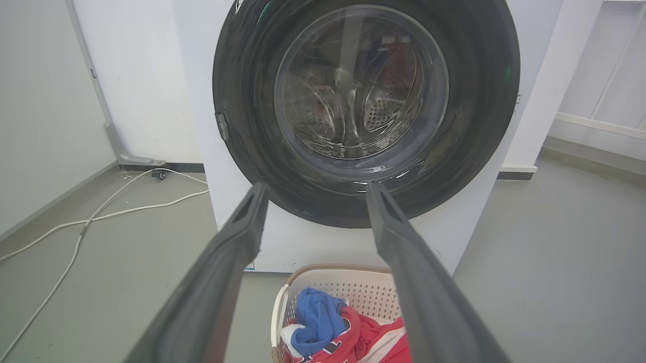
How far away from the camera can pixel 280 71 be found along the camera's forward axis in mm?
428

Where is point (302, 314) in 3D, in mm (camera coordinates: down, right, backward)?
(251, -32, -443)

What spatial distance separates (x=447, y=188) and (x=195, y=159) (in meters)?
1.089

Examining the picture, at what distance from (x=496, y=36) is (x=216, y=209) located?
0.608 m

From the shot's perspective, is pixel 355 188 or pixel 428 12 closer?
pixel 428 12

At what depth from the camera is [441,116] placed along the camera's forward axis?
44.7 cm

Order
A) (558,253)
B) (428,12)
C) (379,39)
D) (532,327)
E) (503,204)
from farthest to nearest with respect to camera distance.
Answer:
1. (503,204)
2. (558,253)
3. (532,327)
4. (379,39)
5. (428,12)

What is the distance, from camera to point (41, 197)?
801mm

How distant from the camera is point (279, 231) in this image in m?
0.590

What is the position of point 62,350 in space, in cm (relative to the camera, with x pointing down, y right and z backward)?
(39.0, -57.0, -50.8)

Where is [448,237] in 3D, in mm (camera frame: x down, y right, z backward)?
(150, 307, -591)

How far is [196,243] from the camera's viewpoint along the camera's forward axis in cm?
80.2

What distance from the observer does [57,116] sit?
847 mm

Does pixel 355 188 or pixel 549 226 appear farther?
pixel 549 226

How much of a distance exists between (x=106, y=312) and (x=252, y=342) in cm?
38.4

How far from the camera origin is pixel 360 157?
54.0 centimetres

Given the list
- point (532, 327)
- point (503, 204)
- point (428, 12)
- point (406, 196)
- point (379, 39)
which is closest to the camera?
point (428, 12)

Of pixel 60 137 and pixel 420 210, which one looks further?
pixel 60 137

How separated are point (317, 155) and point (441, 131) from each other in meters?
0.243

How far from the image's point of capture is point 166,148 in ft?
3.760

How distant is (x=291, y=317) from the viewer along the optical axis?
469mm

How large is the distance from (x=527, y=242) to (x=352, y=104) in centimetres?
81.7

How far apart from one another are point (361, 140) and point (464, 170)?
0.666ft
